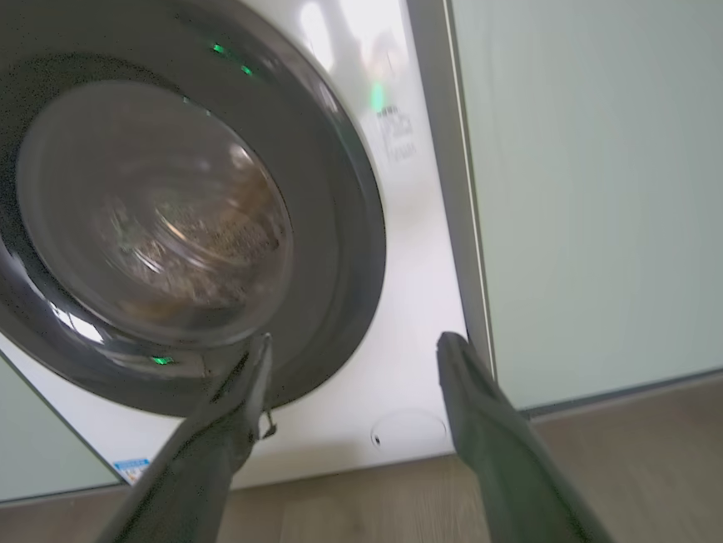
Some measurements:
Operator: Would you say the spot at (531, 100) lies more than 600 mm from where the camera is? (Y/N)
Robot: N
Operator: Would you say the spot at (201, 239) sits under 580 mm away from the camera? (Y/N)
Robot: Y
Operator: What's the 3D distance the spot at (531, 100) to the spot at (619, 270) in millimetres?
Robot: 215 mm
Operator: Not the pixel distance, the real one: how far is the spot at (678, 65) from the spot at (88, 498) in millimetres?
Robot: 1110 mm
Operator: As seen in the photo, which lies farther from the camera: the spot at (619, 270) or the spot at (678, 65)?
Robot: The spot at (619, 270)
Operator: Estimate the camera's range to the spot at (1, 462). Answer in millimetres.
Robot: 670 mm
